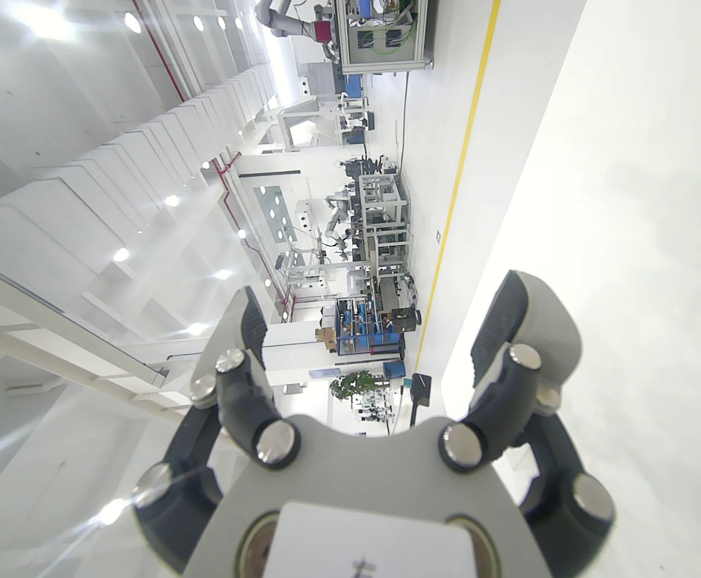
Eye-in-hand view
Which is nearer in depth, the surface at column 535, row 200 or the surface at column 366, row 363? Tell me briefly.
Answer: Pretty sure it's the surface at column 535, row 200.
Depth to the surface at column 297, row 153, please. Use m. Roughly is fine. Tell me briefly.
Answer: About 6.1 metres from the camera.
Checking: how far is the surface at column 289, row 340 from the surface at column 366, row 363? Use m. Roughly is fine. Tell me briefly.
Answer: It's about 1.9 metres.
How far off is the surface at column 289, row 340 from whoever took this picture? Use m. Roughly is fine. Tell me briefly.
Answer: The surface at column 289, row 340 sits about 5.7 metres away.
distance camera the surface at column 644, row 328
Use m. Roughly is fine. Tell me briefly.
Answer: Roughly 0.2 metres from the viewpoint.
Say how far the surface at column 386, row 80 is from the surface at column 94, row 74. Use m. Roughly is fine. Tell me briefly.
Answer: ~4.2 metres
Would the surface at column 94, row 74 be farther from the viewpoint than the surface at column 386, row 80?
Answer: No
